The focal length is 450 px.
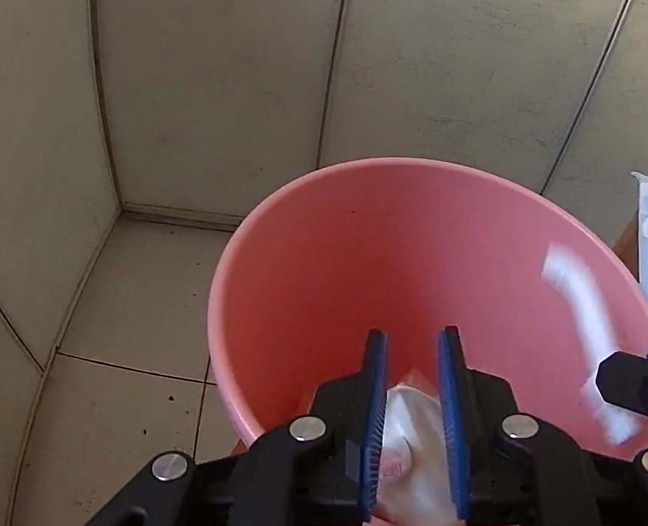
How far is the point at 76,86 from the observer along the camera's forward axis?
57.0cm

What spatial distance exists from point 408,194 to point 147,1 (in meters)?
0.522

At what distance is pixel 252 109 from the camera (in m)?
0.665

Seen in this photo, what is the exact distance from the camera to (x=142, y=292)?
0.753 meters

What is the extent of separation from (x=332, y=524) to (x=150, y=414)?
2.092 ft

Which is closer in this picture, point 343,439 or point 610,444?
point 343,439

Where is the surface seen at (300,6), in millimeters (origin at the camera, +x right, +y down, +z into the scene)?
(-45, -340, 539)

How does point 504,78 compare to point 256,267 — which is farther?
point 504,78

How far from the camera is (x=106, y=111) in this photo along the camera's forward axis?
2.207 feet

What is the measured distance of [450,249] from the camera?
300mm

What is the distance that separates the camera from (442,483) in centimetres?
12.9

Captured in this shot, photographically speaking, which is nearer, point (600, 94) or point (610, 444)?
point (610, 444)

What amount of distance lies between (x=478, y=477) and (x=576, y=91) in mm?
697

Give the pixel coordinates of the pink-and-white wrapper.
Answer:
(412,455)

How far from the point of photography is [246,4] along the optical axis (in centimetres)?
54.1

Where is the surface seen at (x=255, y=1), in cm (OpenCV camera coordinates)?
(-10.9, -34.8, 53.7)

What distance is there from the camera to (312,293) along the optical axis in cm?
28.6

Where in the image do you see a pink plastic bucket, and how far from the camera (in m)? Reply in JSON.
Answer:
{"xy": [346, 260], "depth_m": 0.298}

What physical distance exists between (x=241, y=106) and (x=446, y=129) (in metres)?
0.322
